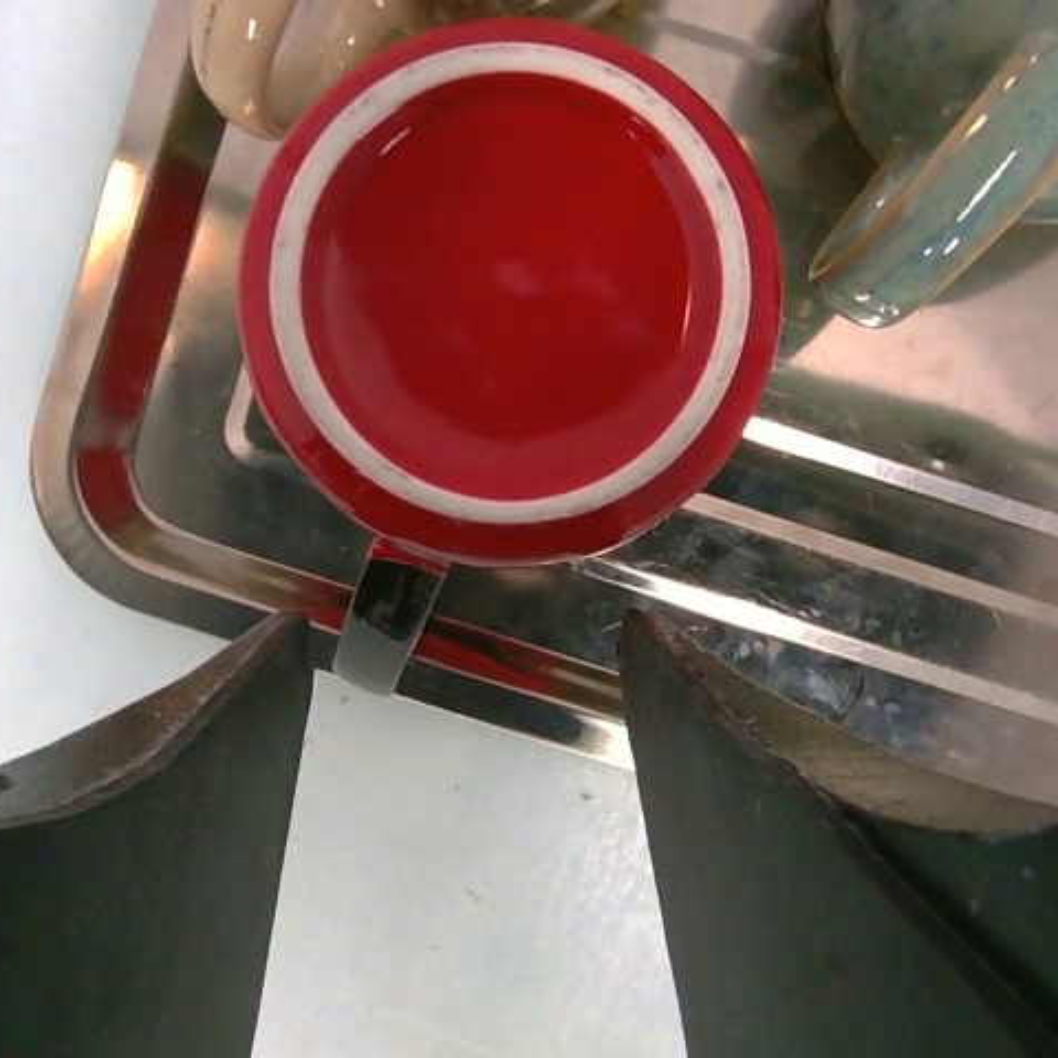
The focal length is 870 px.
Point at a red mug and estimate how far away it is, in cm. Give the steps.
Pixel: (512, 254)
Edges: (280, 439), (739, 147)
Size in the image = sqrt((739 - 280)**2 + (439 - 147)**2) = 544 px
Physical size ~ 8.0 cm
Depth = focal length * physical size / size in the image = 870 * 8.0 / 544 = 12.8 cm
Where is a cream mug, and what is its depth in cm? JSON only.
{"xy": [263, 78], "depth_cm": 16.3}
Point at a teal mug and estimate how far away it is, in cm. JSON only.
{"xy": [1001, 111], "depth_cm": 14.1}
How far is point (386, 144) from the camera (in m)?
0.127
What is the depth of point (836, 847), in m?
0.062
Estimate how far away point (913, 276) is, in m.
0.157
